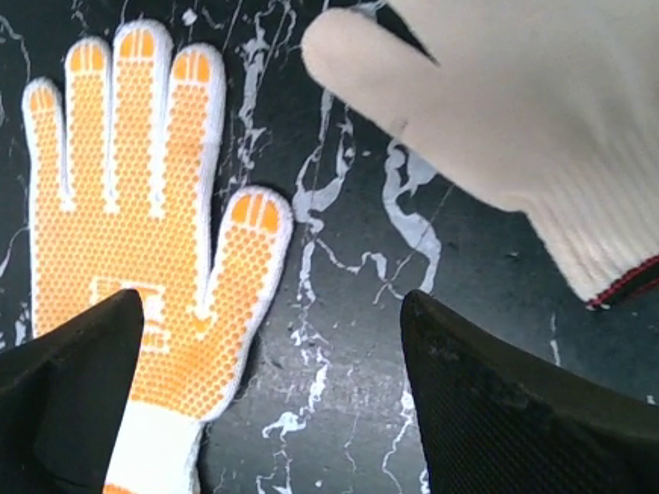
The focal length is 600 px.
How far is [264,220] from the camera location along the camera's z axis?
0.254 metres

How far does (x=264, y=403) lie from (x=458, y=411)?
0.593ft

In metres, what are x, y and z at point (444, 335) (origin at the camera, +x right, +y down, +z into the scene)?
(0.022, 0.017, 0.116)

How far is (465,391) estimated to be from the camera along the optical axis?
0.340 feet

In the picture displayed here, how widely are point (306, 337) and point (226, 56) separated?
0.129 meters

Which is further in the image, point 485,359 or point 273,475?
point 273,475

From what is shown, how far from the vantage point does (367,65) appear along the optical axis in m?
0.234

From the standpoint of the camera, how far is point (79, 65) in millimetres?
272

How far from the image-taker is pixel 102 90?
27.2 cm

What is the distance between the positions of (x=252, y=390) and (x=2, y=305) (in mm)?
155

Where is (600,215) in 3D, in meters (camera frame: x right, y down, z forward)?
(0.094, -0.011, 0.213)

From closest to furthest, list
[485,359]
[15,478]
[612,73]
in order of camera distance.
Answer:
[15,478]
[485,359]
[612,73]

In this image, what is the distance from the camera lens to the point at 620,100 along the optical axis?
206mm

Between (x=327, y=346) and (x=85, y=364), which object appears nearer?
(x=85, y=364)

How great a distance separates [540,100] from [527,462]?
0.542 ft

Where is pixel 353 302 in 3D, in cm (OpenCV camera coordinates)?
(1.0, 2.3, 25.5)

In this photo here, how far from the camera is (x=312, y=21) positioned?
9.60 inches

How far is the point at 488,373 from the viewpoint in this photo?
94mm

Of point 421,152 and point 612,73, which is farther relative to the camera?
point 421,152

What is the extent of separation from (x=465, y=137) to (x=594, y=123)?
4.3 centimetres

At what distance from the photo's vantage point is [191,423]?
274 mm

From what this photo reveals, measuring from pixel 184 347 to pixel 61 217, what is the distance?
0.091 meters

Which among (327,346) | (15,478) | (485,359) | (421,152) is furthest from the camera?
(327,346)
